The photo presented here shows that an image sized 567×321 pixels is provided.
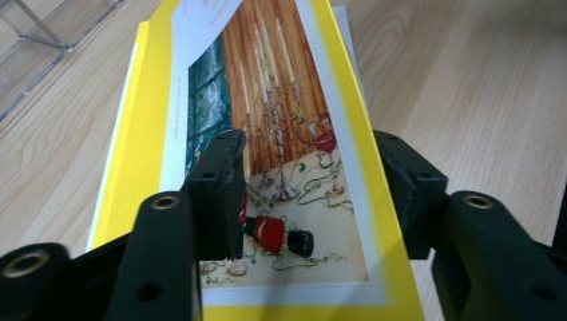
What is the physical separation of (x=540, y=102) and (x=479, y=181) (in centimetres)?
6.7

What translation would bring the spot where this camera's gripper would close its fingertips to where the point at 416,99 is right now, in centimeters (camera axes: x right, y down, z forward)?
(7.1, -3.9, 6.3)

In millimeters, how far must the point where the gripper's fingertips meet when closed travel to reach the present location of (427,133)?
92

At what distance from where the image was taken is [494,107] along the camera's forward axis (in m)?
0.168

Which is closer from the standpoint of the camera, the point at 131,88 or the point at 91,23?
the point at 131,88

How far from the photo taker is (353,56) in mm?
192

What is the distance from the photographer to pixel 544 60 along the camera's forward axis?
0.588 ft

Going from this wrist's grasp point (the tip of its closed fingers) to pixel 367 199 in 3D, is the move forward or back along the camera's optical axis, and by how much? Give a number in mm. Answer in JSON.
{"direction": "back", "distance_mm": 34}

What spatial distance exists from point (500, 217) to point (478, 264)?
0.68 inches

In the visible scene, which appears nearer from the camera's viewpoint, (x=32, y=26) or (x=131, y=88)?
(x=131, y=88)

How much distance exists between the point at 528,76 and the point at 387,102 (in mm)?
88

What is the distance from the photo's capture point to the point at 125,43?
0.217 metres

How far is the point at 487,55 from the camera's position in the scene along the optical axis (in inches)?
7.27

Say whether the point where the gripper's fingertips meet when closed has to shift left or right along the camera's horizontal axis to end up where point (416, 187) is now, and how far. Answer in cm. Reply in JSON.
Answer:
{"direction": "right", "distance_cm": 2.5}

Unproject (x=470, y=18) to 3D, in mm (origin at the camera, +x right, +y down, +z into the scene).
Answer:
(129, -99, 199)

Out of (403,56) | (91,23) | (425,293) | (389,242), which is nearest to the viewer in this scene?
(389,242)

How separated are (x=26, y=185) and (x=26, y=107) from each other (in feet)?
0.203

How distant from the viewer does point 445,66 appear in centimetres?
18.4

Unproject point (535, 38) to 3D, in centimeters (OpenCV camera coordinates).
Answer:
(16.4, -8.0, 18.7)

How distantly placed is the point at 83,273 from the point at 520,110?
21.5 centimetres

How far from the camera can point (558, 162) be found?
0.152 m

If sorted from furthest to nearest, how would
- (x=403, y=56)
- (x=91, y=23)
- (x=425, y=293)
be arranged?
1. (x=91, y=23)
2. (x=403, y=56)
3. (x=425, y=293)

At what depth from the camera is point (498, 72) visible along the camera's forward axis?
17.9 cm

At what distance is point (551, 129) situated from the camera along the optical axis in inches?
6.30

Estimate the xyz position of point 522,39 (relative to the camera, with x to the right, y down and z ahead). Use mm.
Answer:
(156, -79, 188)

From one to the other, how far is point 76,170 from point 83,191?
16 mm

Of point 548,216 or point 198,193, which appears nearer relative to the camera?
point 198,193
